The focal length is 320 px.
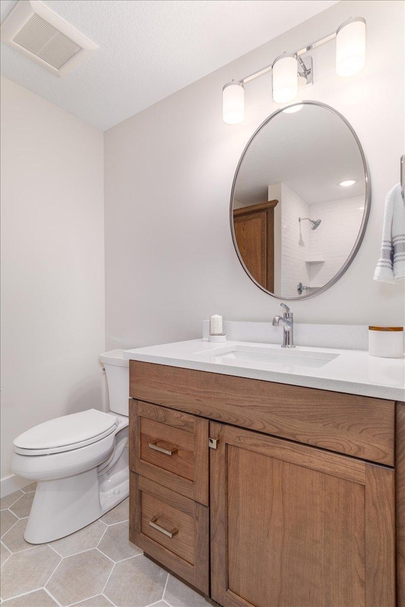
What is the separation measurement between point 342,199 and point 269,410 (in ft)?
3.09

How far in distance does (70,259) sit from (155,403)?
1.41 metres

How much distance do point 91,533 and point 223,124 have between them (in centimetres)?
215

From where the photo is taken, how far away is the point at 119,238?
7.52 feet

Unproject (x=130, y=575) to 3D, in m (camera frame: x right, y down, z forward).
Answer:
(-0.28, 1.06, 1.24)

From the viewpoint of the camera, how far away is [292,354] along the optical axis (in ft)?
4.30

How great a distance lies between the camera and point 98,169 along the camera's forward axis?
238cm

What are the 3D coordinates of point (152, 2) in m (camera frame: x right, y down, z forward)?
(-0.21, -1.30, 1.38)

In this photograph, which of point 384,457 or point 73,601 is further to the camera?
point 73,601

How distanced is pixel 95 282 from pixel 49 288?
0.35 m

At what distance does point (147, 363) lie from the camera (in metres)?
1.23

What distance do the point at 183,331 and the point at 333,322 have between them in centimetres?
85

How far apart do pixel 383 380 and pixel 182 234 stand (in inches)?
55.1

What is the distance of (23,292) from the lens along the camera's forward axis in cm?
193

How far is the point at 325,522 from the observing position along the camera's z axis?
2.66 ft

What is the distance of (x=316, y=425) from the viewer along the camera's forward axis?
32.6 inches

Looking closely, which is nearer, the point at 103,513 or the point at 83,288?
the point at 103,513

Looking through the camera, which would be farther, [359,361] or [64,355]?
[64,355]

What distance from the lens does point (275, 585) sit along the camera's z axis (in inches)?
35.6

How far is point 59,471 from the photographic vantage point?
4.54 ft

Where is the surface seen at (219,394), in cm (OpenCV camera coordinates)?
(6, 29, 102)

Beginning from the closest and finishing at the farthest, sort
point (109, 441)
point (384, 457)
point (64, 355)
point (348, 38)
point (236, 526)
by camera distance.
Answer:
point (384, 457) → point (236, 526) → point (348, 38) → point (109, 441) → point (64, 355)

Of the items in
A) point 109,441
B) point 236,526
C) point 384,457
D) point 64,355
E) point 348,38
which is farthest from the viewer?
point 64,355
